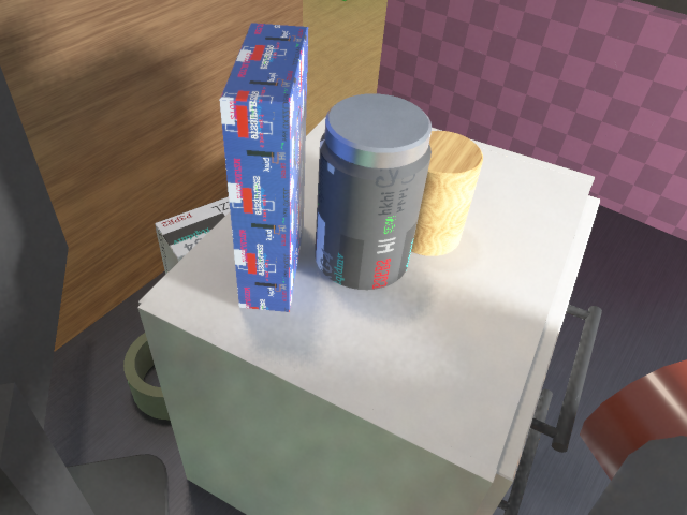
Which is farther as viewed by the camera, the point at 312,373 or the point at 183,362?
the point at 183,362

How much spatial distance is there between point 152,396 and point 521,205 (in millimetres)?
418

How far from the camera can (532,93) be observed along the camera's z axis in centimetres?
93.1

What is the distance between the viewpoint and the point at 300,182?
15.71 inches

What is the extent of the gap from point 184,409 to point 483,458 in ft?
0.84

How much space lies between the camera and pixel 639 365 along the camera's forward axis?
746 millimetres

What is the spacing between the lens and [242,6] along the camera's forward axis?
38.86 inches

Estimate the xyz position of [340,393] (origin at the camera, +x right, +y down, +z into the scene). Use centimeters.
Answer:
(-0.2, 8.5, 36.6)

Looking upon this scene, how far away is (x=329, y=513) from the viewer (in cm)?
47.4

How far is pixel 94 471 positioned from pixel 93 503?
0.111 ft

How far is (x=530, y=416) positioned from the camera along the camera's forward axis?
37.7 cm

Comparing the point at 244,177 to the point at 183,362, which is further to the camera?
the point at 183,362

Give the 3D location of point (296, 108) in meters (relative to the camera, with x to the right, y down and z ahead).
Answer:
(-0.027, -0.085, 0.330)

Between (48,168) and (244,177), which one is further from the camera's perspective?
(48,168)

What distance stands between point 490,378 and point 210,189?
871mm

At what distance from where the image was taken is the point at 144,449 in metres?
0.62

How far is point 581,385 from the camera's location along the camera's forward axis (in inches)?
18.28
